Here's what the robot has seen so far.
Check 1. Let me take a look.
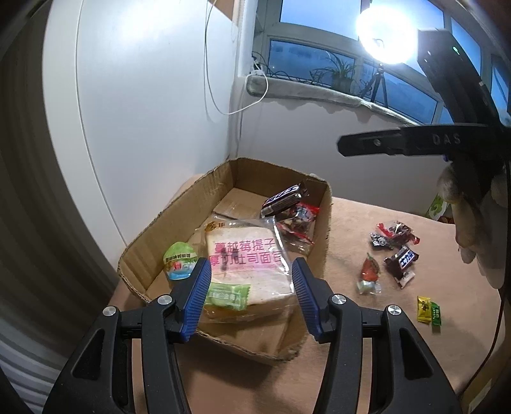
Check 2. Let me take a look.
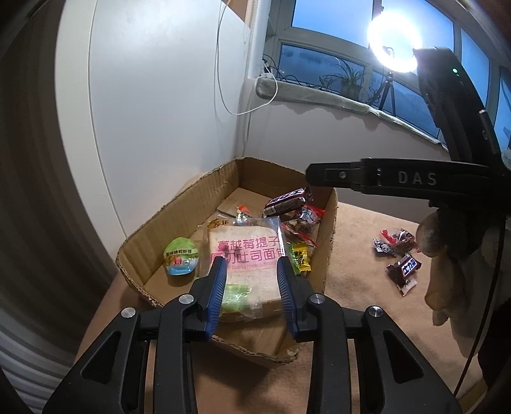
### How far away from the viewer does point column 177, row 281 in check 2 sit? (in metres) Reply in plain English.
The z-distance from the camera to point column 177, row 281 in check 2 is 0.208 metres.

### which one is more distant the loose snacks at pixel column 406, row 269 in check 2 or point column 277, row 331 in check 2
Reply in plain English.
Depth comparison of the loose snacks at pixel column 406, row 269 in check 2 and point column 277, row 331 in check 2: the farther is the loose snacks at pixel column 406, row 269 in check 2.

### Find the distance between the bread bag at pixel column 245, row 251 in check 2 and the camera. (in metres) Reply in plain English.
The range from the camera to the bread bag at pixel column 245, row 251 in check 2 is 0.208 metres.

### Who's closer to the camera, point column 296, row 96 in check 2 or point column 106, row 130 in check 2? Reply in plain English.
Point column 296, row 96 in check 2 and point column 106, row 130 in check 2 differ in depth, and the closer of them is point column 106, row 130 in check 2.

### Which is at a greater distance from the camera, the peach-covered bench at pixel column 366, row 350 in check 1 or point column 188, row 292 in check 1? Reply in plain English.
Ranking the peach-covered bench at pixel column 366, row 350 in check 1 and point column 188, row 292 in check 1 by depth, the farther comes out as the peach-covered bench at pixel column 366, row 350 in check 1.

